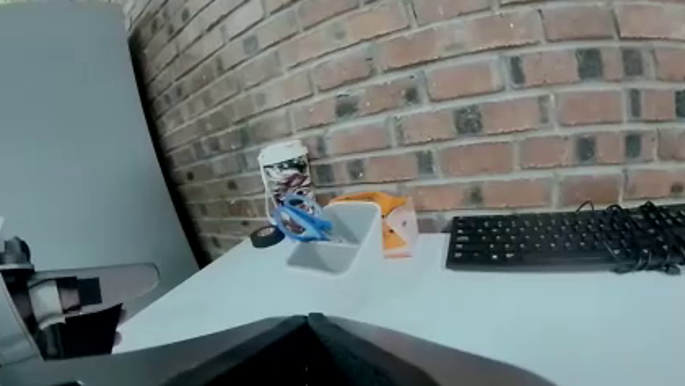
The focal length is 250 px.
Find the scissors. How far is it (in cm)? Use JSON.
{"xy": [301, 222], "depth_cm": 32.0}
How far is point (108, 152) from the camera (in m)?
0.528
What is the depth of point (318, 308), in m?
0.268
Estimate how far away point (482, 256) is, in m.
0.256
